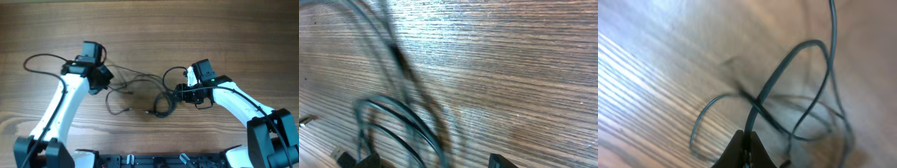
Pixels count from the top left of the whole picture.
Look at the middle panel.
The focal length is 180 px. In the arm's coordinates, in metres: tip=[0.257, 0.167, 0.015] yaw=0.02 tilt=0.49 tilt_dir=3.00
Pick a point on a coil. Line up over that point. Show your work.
Coil: at (403, 136)
Going straight down, the gripper lands at: (457, 135)
Error right in the picture ≈ -0.047 m
Error up in the picture ≈ -0.015 m
Picture right, in the arm's axes = (cos(yaw), sin(yaw)) = (cos(0.02), sin(0.02)) = (1.000, 0.020)
Picture up, in the arm's axes = (-sin(yaw), cos(yaw)) = (-0.020, 1.000)
Move = error right * picture right + error up * picture up = -0.047 * (1.000, 0.020) + (-0.015) * (-0.020, 1.000) = (-0.047, -0.016) m
Goal = tip + move = (0.257, 0.167) + (-0.047, -0.016) = (0.210, 0.151) m
Length of the move = sqrt((-0.047)^2 + (-0.016)^2) = 0.050 m
Lined up already (within 0.02 m)? 0.050 >= 0.02, so no
